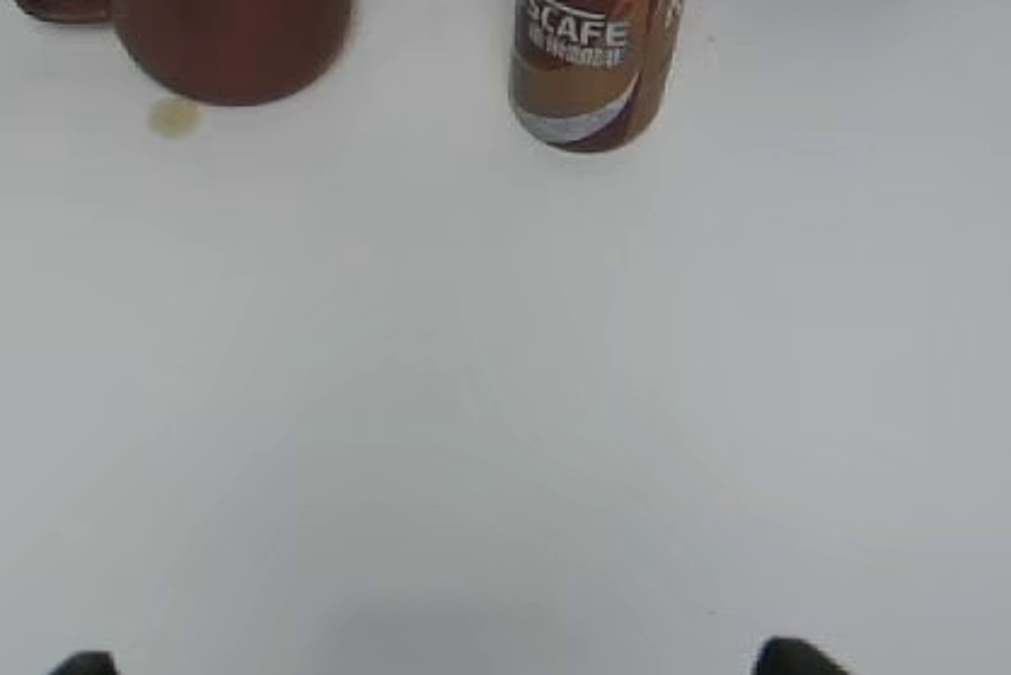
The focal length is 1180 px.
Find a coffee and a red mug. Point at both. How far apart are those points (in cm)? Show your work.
Coffee: at (588, 49), depth ≈ 39.0 cm
Red mug: at (223, 20), depth ≈ 40.4 cm
Gap in the image plane ≈ 12.3 cm
Depth gap = 40.4 - 39.0 = 1.4 cm
Straight-line distance = √(gap in the image plane² + depth gap²) = √(12.3² + 1.4²) = 12.4 cm
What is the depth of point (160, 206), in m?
0.421
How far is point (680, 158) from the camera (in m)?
0.431
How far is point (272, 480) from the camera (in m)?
0.374
